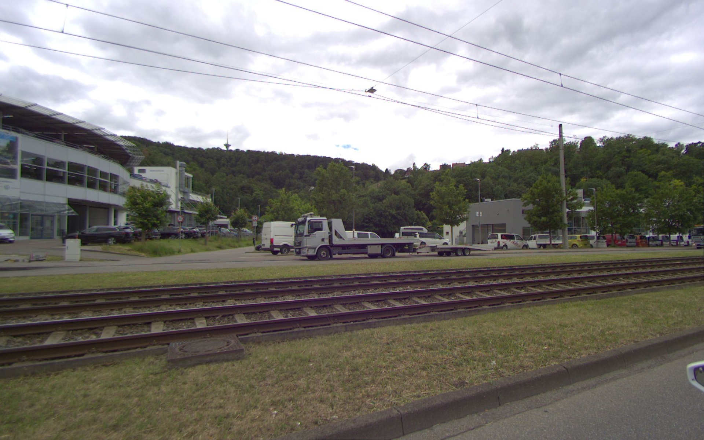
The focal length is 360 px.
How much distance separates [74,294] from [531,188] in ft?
133

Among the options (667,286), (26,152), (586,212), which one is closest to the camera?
(667,286)

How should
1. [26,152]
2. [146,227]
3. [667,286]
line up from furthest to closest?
[26,152]
[146,227]
[667,286]

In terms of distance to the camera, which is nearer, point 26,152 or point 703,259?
point 703,259

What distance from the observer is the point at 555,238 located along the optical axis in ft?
139

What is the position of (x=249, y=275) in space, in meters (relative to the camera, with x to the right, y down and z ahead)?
(-3.20, 1.54, 11.02)

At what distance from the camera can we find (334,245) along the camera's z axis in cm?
2210

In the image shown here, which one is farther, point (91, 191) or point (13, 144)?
point (91, 191)

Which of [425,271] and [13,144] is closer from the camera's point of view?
[425,271]

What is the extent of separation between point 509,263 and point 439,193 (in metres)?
19.4

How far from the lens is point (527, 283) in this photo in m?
10.3

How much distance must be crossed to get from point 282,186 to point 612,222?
126 ft

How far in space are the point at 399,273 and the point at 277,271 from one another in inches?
158

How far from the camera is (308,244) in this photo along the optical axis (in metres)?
21.4

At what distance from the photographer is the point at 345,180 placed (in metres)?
29.1

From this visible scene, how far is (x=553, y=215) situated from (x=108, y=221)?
179 feet

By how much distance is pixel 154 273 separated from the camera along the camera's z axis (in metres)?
10.9

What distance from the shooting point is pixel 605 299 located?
7.37 meters

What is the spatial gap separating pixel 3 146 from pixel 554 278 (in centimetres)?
4357

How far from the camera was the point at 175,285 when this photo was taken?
31.5 ft

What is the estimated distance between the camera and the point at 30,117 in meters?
36.8

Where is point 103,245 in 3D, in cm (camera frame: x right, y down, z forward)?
(-1821, 157, 2622)

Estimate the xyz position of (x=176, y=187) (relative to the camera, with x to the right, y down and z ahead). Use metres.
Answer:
(-35.21, -6.66, 71.43)
